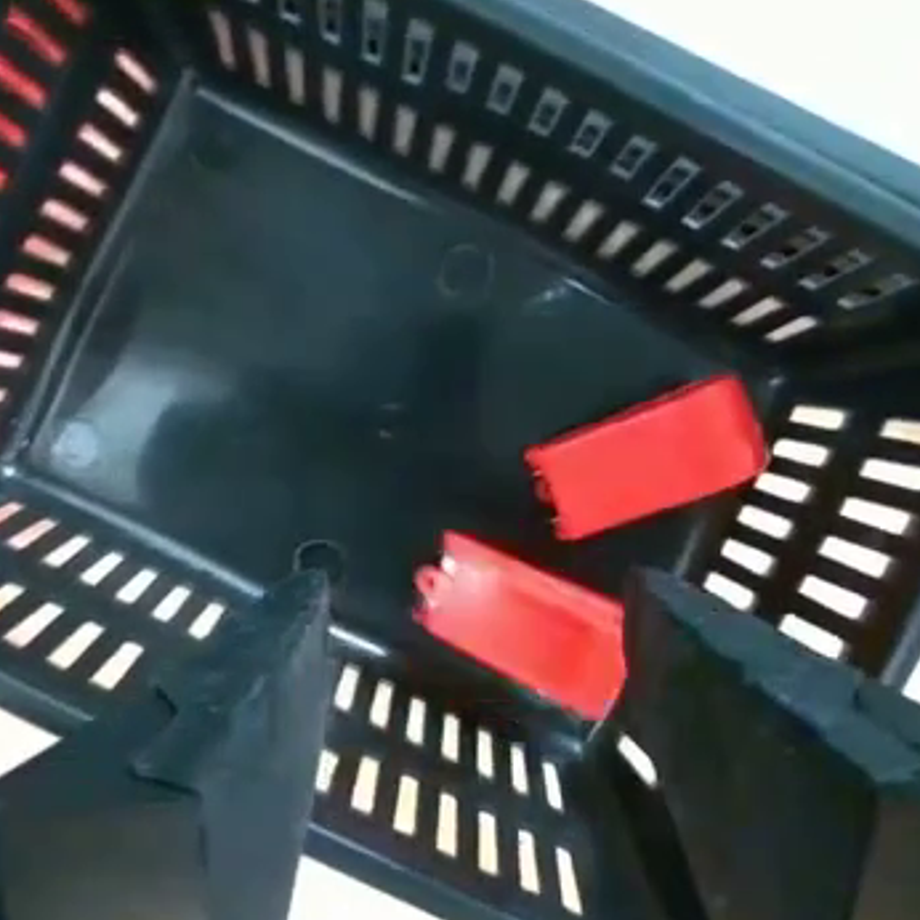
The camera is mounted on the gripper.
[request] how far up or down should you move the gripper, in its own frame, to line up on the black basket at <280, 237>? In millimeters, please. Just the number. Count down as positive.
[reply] -37
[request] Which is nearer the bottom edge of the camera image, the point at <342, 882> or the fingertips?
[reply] the point at <342, 882>
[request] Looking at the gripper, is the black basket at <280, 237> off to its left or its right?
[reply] left
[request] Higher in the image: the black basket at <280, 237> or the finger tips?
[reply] the black basket at <280, 237>
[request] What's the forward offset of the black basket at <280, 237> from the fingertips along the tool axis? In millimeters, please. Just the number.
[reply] 70
